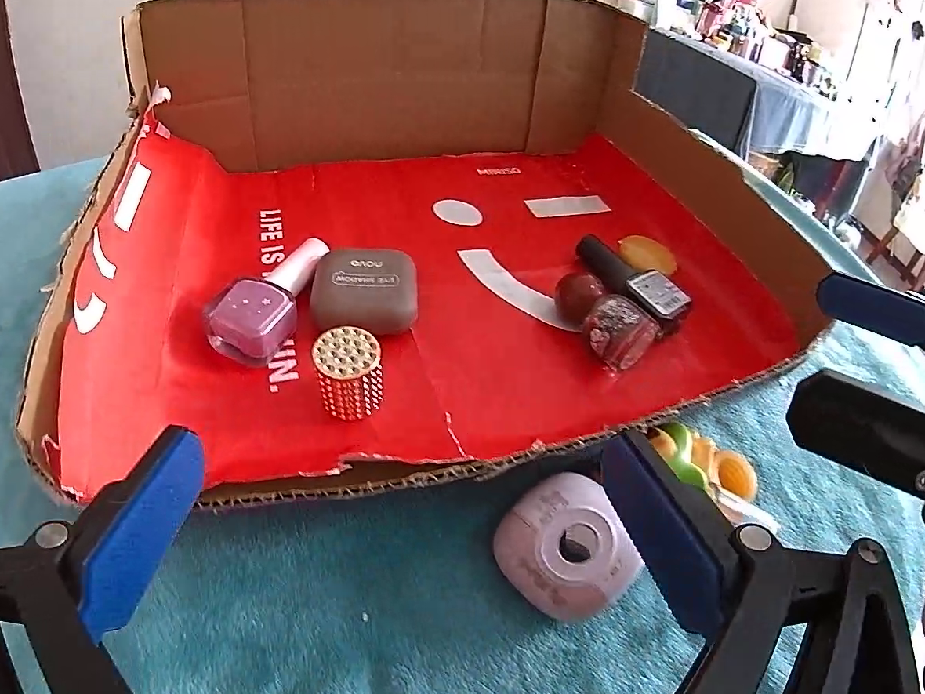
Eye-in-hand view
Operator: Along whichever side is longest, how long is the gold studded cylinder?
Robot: I'd put the gold studded cylinder at 3.8 centimetres.
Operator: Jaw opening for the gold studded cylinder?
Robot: Probably around 2.3 centimetres.
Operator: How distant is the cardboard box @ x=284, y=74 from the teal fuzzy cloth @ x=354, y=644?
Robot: The distance is about 31.8 centimetres.
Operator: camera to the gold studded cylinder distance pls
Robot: It's roughly 18.0 centimetres from the lens.
